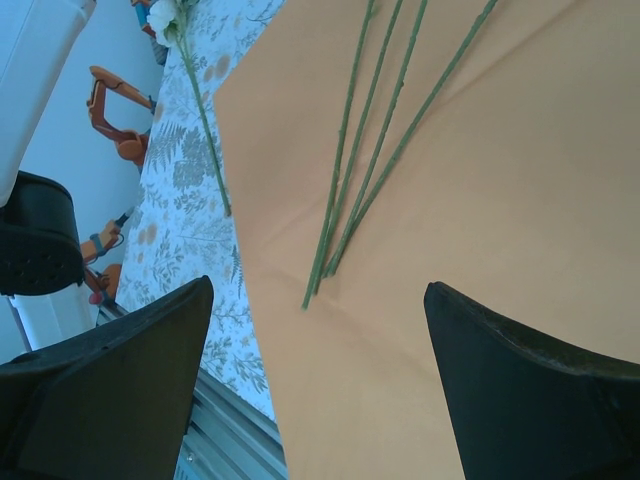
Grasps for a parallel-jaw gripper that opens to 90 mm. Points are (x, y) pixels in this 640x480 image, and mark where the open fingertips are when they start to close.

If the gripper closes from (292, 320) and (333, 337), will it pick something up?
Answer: No

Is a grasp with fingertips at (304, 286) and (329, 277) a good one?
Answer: Yes

